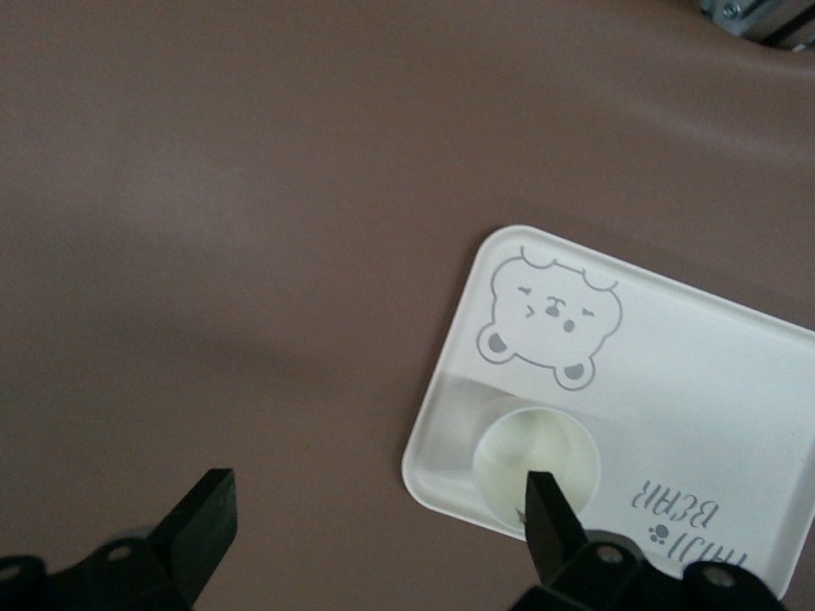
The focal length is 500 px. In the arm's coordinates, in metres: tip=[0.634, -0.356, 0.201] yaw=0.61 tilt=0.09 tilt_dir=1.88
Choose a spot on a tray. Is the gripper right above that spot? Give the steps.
Tray: at (590, 369)
Going straight down, the gripper lands at: (391, 393)
Error right in the image: about 0.152 m
Error up in the image: about 0.015 m
Image right, in the arm's axes = (cos(yaw), sin(yaw)) = (cos(0.61), sin(0.61)) = (0.820, 0.573)
Image up, in the arm's axes = (-sin(yaw), cos(yaw)) = (-0.573, 0.820)
Move = error right * image right + error up * image up = 0.152 * (0.820, 0.573) + 0.015 * (-0.573, 0.820) = (0.116, 0.099) m
New position = tip + move = (0.634, -0.356) + (0.116, 0.099) = (0.750, -0.257) m
Distance to move = sqrt(0.116^2 + 0.099^2) = 0.153 m
Lined up (within 0.02 m)? 0.153 >= 0.02, so no
